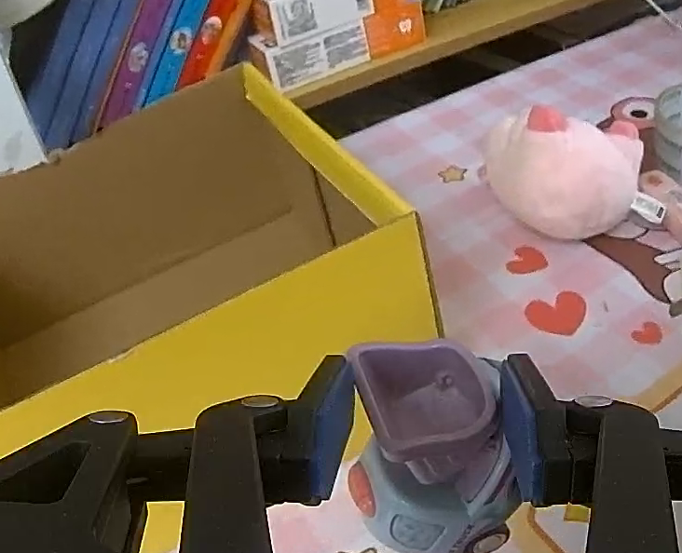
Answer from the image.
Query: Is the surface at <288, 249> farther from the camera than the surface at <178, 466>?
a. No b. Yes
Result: b.
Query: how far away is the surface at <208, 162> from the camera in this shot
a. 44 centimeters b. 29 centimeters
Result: a.
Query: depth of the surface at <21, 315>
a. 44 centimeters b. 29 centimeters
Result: a.
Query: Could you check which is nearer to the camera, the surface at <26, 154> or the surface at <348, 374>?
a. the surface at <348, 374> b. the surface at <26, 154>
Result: a.
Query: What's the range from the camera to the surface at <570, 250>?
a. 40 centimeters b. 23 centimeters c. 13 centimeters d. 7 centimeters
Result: a.
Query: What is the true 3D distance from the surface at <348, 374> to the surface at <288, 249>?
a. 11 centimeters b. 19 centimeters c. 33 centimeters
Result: c.
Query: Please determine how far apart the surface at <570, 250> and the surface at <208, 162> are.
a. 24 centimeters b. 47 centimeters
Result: a.
